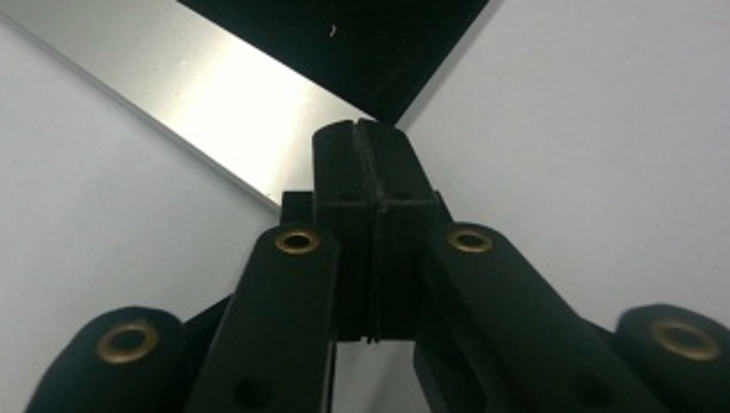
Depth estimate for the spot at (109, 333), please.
5.9 centimetres or so.
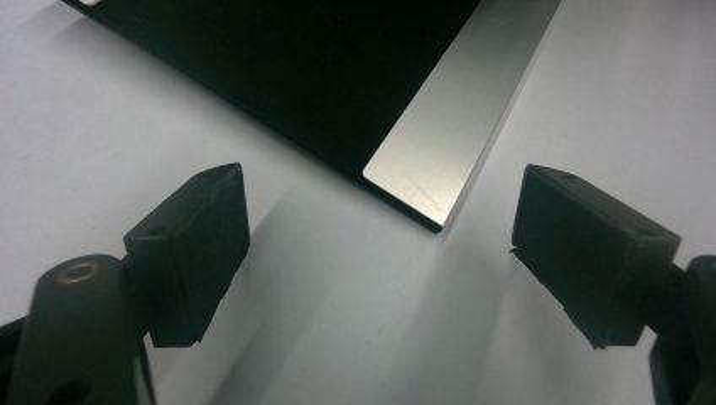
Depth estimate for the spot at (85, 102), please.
11.9 centimetres or so.
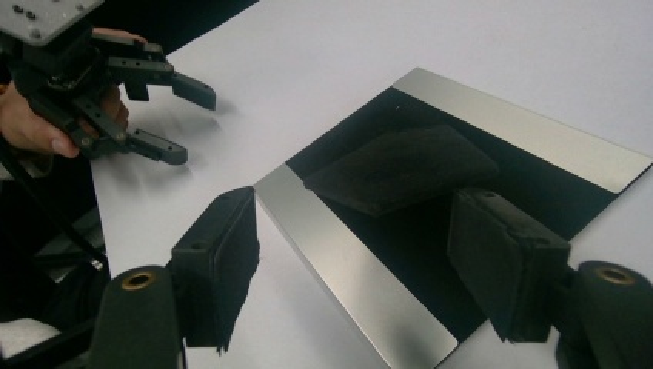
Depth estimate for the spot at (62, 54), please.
22.5 centimetres or so.
